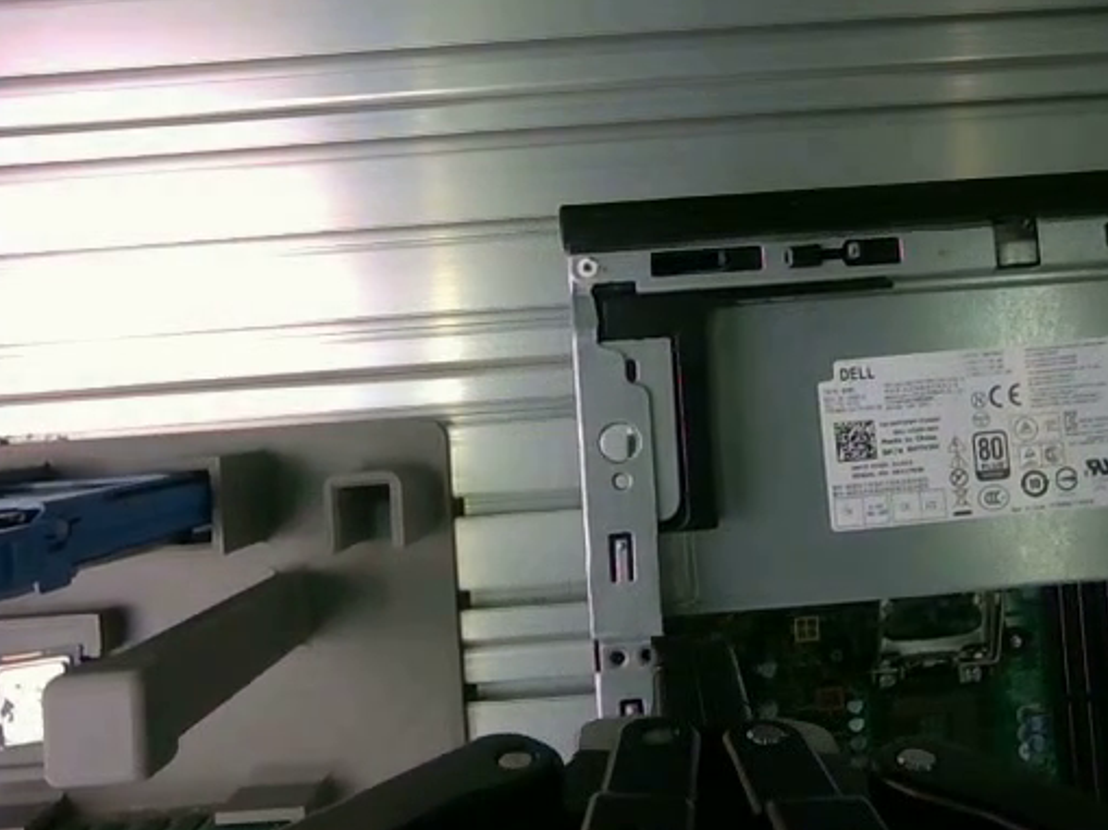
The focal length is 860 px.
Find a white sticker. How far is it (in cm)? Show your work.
Position in the image: (961, 434)
Edges: (967, 351), (982, 518)
Size in the image = sqrt((982 - 967)**2 + (518 - 351)**2) = 168 px
Real size ~ 4.2 cm
Distance from the camera = focal length * real size / size in the image = 860 * 4.2 / 168 = 21.5 cm
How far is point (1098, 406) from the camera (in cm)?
21.7
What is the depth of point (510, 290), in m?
0.376
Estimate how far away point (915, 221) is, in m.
0.208
